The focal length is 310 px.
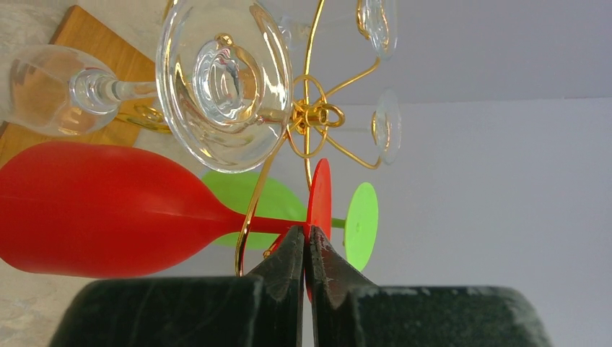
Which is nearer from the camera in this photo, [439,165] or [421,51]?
[439,165]

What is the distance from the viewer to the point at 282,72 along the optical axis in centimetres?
13.8

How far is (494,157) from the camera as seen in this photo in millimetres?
457

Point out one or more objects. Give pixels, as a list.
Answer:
- green glass [359,223]
- clear glass [216,79]
- red wine glass [101,210]

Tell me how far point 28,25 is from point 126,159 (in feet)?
0.952

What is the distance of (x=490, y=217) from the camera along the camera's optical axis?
397 millimetres

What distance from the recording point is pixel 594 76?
0.442 meters

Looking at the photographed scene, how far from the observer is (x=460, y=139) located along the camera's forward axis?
50.4 centimetres

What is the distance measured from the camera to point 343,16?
1.790ft

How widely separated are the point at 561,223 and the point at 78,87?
0.478 meters

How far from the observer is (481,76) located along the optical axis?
0.511 meters

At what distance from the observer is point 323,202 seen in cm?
16.9

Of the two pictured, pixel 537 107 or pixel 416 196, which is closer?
pixel 416 196

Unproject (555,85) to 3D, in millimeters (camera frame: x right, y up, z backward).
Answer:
(371, 140, -472)

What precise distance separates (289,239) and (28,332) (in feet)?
1.386

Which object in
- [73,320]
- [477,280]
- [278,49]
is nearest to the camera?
[73,320]

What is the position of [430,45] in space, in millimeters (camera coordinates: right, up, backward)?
(196, 218, -514)

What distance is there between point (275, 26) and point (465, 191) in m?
0.389
